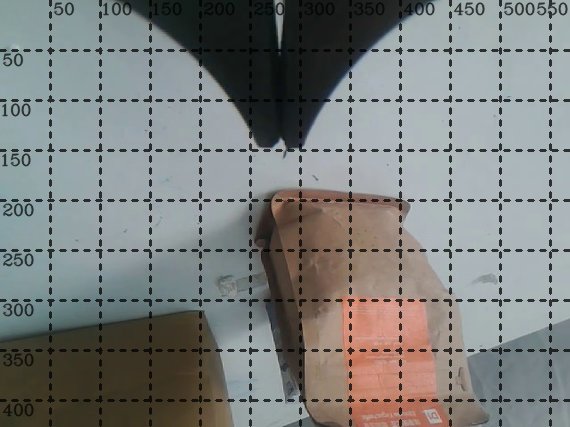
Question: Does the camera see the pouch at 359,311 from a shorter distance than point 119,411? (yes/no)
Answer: yes

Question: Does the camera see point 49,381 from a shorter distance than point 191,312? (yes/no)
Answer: yes

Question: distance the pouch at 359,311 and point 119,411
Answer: about 7.5 inches

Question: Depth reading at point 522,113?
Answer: about 12.3 inches

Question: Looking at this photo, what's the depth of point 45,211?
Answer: about 11.8 inches

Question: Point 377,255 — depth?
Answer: about 10.9 inches

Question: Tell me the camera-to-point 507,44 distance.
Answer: about 10.5 inches

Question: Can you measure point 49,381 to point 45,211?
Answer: about 5.2 inches

